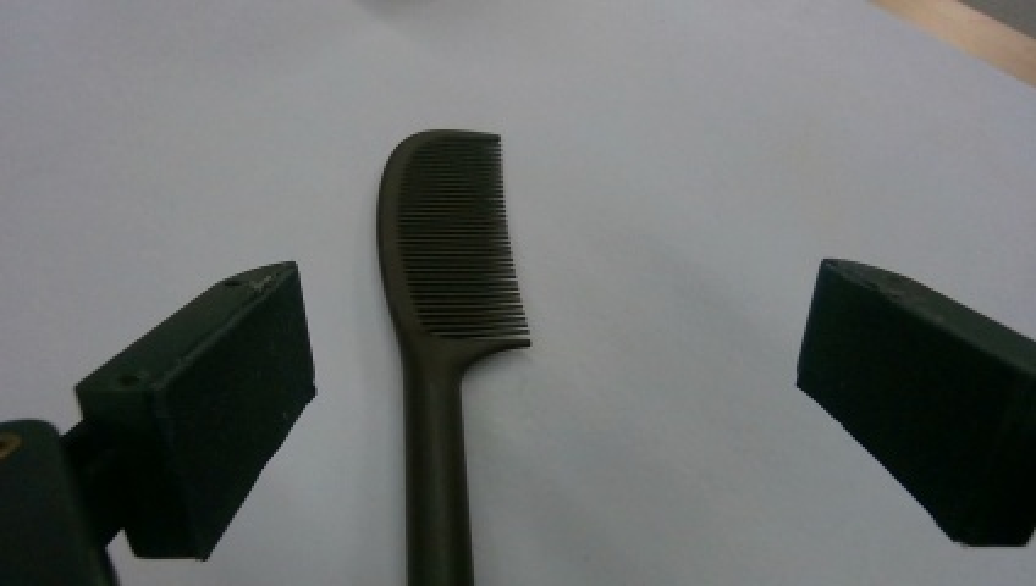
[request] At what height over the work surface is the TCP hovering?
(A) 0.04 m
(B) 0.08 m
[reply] B
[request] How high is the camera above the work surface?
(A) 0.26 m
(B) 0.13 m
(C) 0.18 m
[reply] C
